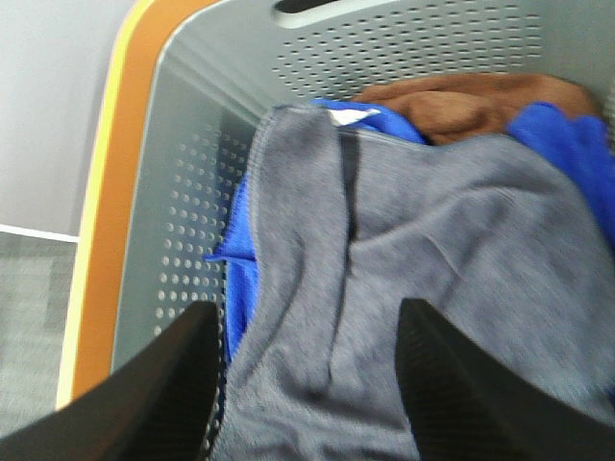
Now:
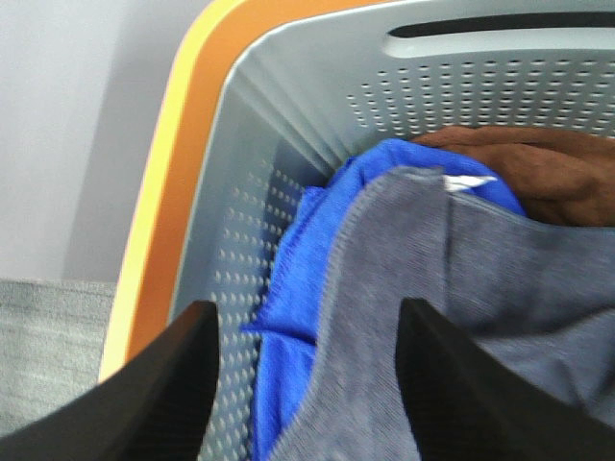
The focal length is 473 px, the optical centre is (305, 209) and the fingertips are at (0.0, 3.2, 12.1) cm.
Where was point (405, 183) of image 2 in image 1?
[291, 116]
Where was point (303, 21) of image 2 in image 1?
[206, 9]
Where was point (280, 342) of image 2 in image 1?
[239, 268]
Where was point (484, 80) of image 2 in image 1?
[369, 37]
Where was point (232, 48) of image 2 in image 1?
[157, 37]
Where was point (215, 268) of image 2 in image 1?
[169, 206]
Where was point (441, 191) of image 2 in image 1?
[329, 123]
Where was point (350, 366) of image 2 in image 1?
[279, 270]
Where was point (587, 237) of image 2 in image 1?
[460, 148]
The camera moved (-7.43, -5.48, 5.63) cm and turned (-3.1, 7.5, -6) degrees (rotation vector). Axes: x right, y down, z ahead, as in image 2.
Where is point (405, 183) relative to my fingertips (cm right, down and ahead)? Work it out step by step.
Match in image 1: (291, 116)
Lens distortion: small
With the camera's turn undone = (291, 116) rotated by (3.1, -7.5, 6) degrees = (239, 84)
Disparity in x = 239 - 405 = -166 px
Pixels from centre = 239 - 305 = -66 px
Depth = (focal length * move right - pixels from centre * move ahead) / disparity = (473 * (-7.43) - (-66) * 5.63) / (-166) = (-3514.39 - (-371.58)) / (-166) = -3142.81 / (-166) = 18.9 cm
Right of the camera = (x - centre x) * depth / focal length = (405 - 305) * 18.9 / 473 = 4.0 cm
Down from the camera = (y - centre y) * depth / focal length = (183 - 209) * 18.9 / 473 = -1.0 cm
Offset = (right, down, depth) - fingertips = (4.0, -1.0, 18.9) - (0.0, 3.2, 12.1) = (4.0, -4.2, 6.8) cm
Between the fingers? no
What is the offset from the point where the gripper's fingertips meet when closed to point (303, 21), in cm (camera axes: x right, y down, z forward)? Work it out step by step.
Match in image 1: (206, 9)
Lens distortion: small
With the camera's turn undone = (206, 9) rotated by (3.1, -7.5, 6) degrees = (160, -43)
Disparity in x = 160 - 303 = -143 px
Pixels from centre = 160 - 305 = -145 px
Depth = (focal length * move right - pixels from centre * move ahead) / disparity = (473 * (-7.43) - (-145) * 5.63) / (-143) = (-3514.39 - (-816.35)) / (-143) = -2698.04 / (-143) = 18.9 cm
Right of the camera = (x - centre x) * depth / focal length = (303 - 305) * 18.9 / 473 = -0.1 cm
Down from the camera = (y - centre y) * depth / focal length = (21 - 209) * 18.9 / 473 = -7.5 cm
Offset = (right, down, depth) - fingertips = (-0.1, -7.5, 18.9) - (0.0, 3.2, 12.1) = (-0.1, -10.7, 6.8) cm
Between the fingers? no
